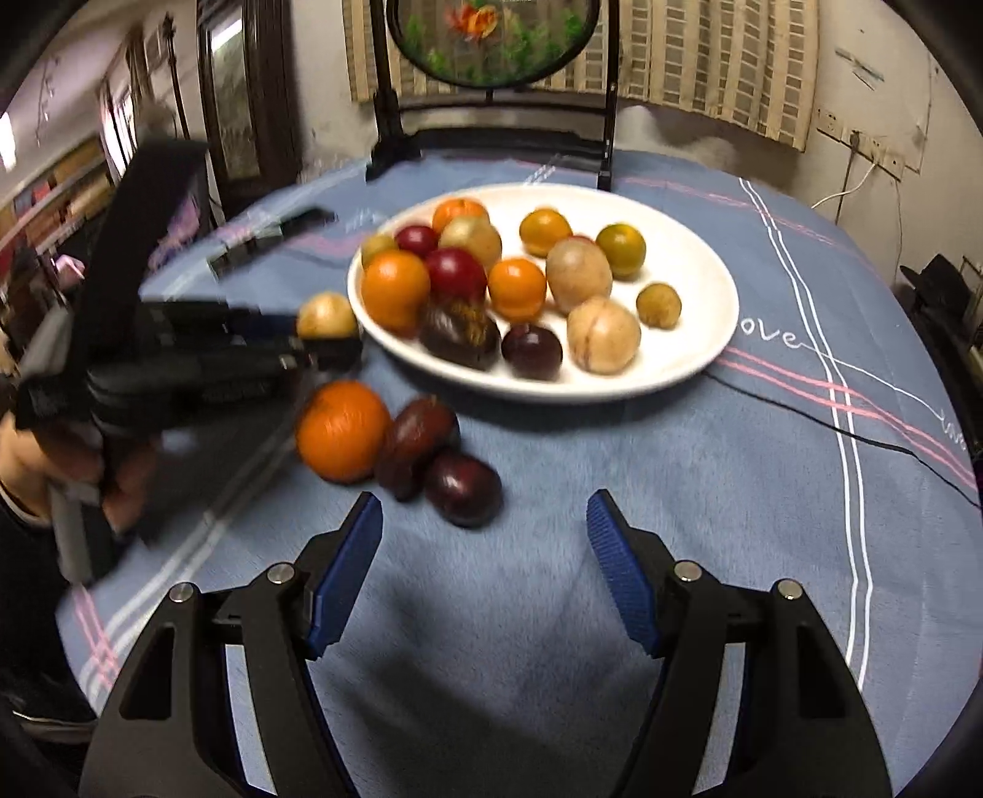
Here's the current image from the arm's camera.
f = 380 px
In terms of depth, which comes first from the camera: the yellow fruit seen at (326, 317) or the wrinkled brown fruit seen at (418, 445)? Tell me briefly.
The wrinkled brown fruit is closer to the camera.
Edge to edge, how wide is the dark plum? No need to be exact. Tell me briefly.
Something like 0.03 m.
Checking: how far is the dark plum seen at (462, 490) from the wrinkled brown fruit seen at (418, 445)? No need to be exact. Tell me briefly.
Approximately 0.02 m.
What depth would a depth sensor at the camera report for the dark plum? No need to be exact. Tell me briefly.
It's roughly 0.13 m from the lens.
